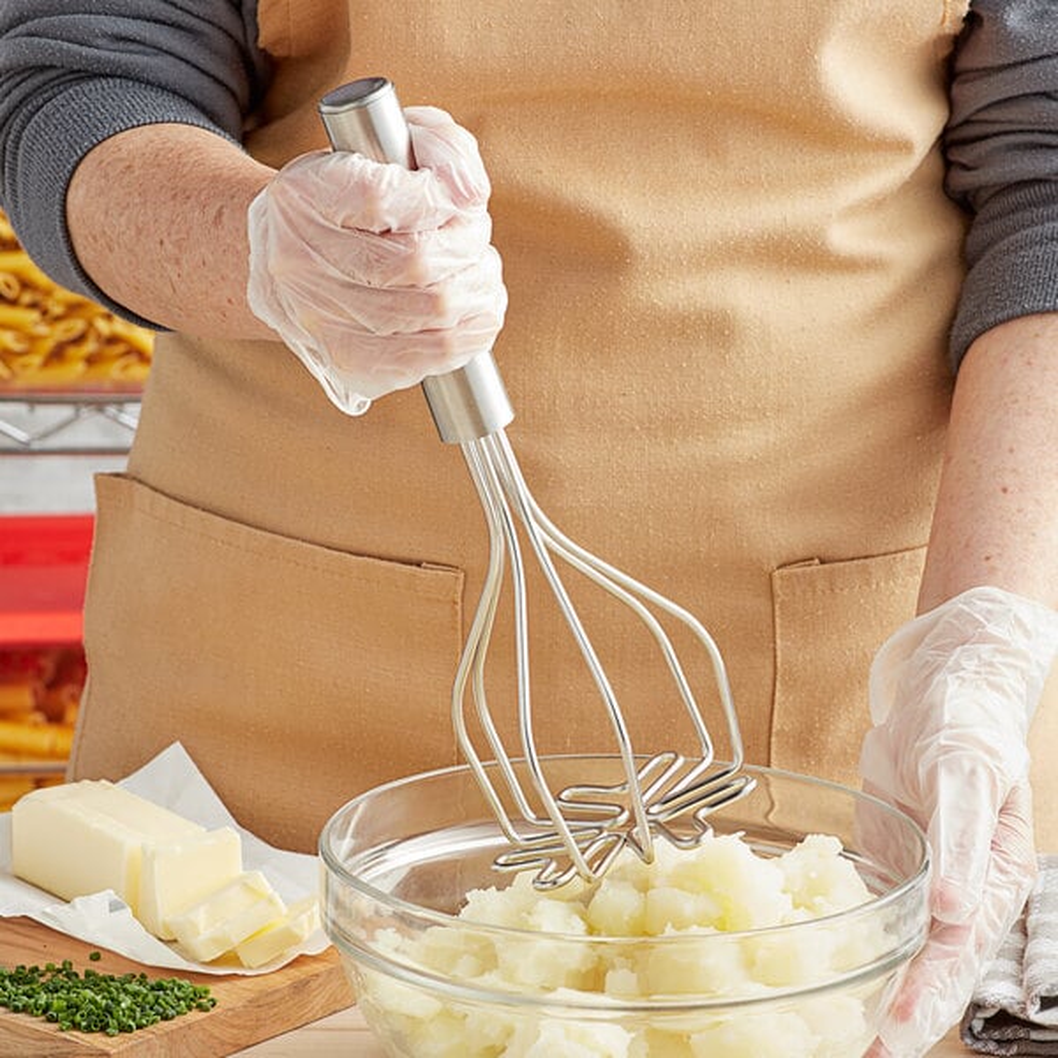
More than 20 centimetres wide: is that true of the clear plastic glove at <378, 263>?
no
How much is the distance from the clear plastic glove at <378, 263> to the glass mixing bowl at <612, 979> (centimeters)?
28.9 centimetres
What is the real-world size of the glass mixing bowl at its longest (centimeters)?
22.0 centimetres
